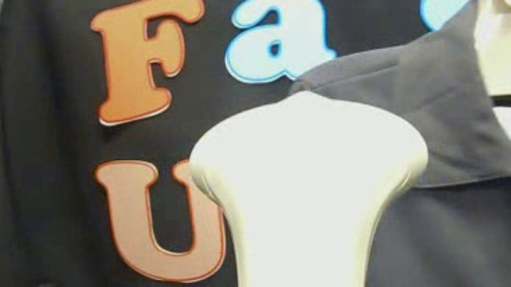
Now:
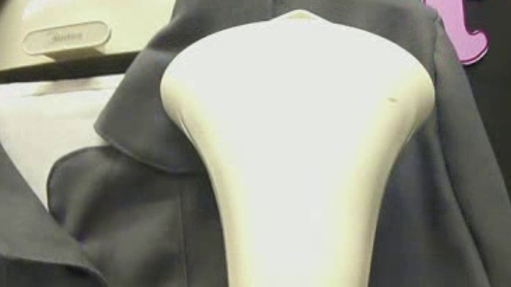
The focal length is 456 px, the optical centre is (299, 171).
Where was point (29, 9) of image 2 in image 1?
[499, 54]
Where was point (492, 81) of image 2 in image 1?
out of view
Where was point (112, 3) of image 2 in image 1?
out of view
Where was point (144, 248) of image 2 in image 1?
out of view
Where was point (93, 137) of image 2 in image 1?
out of view
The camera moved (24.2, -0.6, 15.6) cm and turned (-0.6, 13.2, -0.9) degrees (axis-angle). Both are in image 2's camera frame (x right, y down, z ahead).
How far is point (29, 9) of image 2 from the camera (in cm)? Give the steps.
Same point in image 1: (499, 54)
Lens distortion: too large to triangulate
Depth by eye ~ 21.6 cm
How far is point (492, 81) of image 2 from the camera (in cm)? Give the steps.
Same point in image 1: out of view, so can't triangulate
Depth by eye ~ 90.1 cm
